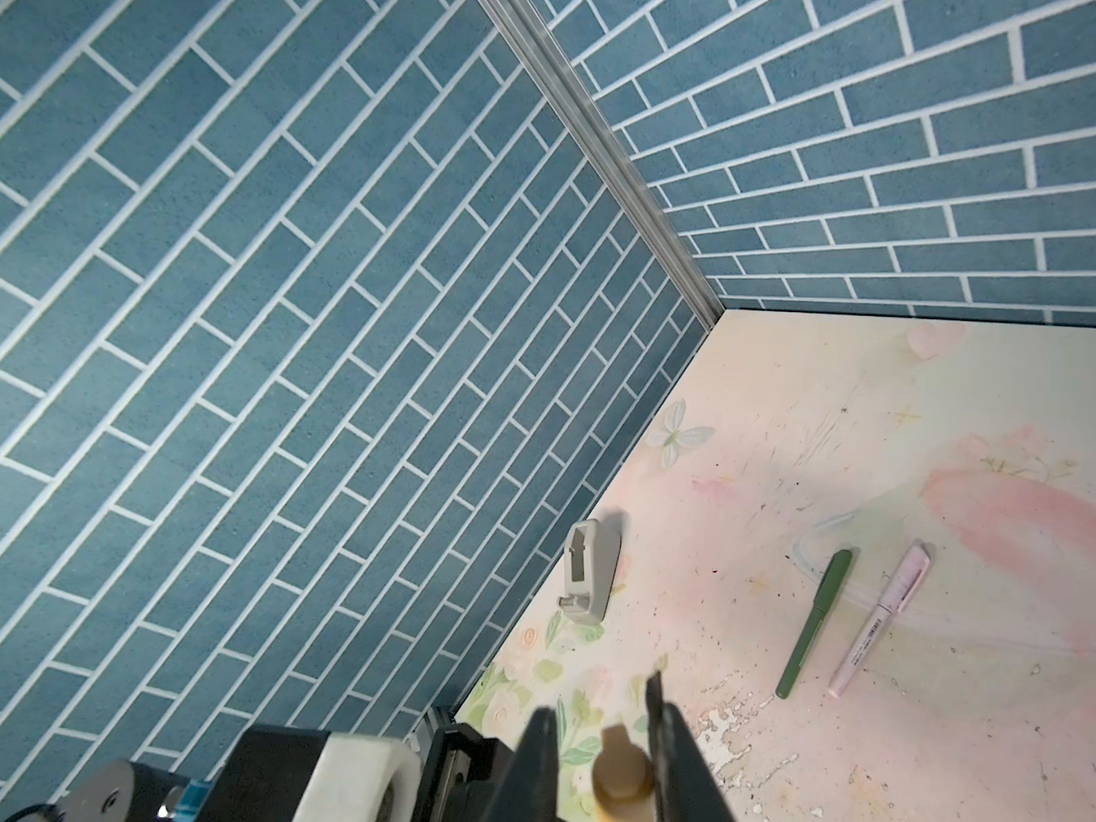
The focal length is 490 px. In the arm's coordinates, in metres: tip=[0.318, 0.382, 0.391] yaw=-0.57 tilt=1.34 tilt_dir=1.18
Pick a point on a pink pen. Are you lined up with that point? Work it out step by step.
Pink pen: pixel (913, 567)
Where the gripper would land if lowered vertically: below the image
Error right in the image ≈ 0.066 m
Error up in the image ≈ 0.200 m
Image right, in the arm's axes = (cos(yaw), sin(yaw)) = (cos(-0.57), sin(-0.57)) = (0.842, -0.540)
Image up, in the arm's axes = (-sin(yaw), cos(yaw)) = (0.540, 0.842)
Move = error right * image right + error up * image up = 0.066 * (0.842, -0.540) + 0.200 * (0.540, 0.842) = (0.164, 0.133) m
Target = tip + move = (0.318, 0.382) + (0.164, 0.133) = (0.482, 0.515) m
Distance to move = sqrt(0.164^2 + 0.133^2) = 0.211 m
Lined up (within 0.02 m)? 0.211 >= 0.02, so no
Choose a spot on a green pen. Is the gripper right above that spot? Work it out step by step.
Green pen: pixel (837, 570)
Where the gripper would land if lowered vertically: below the image
Error right in the image ≈ 0.009 m
Error up in the image ≈ 0.222 m
Image right, in the arm's axes = (cos(yaw), sin(yaw)) = (cos(-0.57), sin(-0.57)) = (0.842, -0.540)
Image up, in the arm's axes = (-sin(yaw), cos(yaw)) = (0.540, 0.842)
Move = error right * image right + error up * image up = 0.009 * (0.842, -0.540) + 0.222 * (0.540, 0.842) = (0.127, 0.182) m
Target = tip + move = (0.318, 0.382) + (0.127, 0.182) = (0.445, 0.564) m
Distance to move = sqrt(0.127^2 + 0.182^2) = 0.222 m
Lined up (within 0.02 m)? 0.222 >= 0.02, so no
